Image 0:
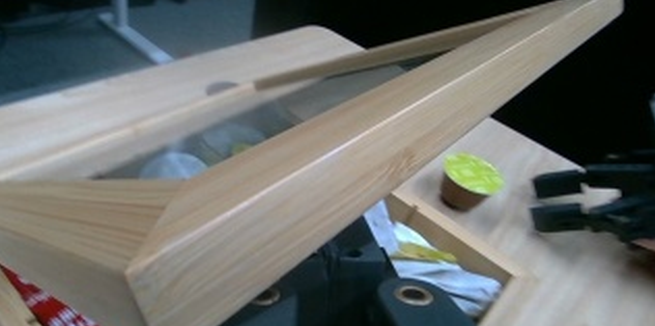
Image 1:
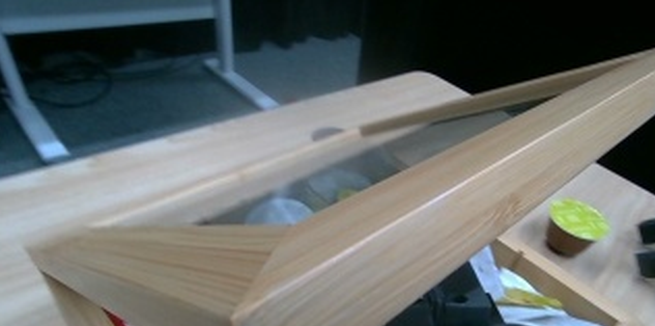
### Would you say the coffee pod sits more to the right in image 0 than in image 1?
no

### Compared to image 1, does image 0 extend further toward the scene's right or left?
right

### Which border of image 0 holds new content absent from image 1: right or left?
right

